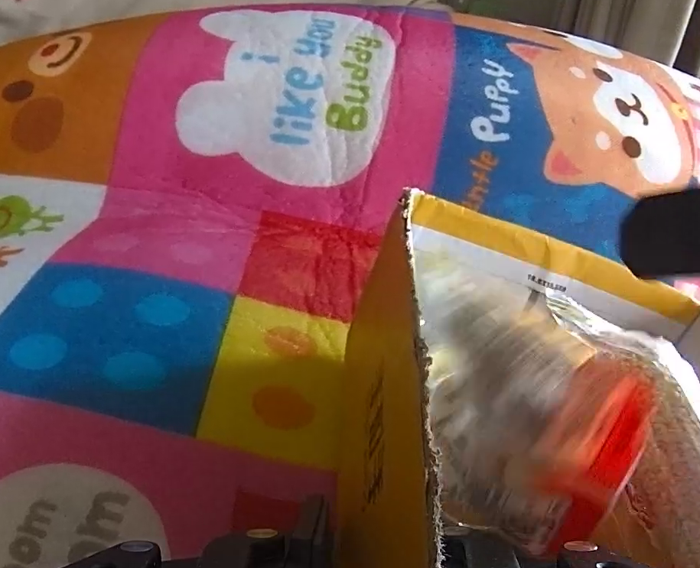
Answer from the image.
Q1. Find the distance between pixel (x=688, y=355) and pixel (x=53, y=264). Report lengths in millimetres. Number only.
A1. 307

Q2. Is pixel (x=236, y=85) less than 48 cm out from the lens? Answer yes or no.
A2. Yes

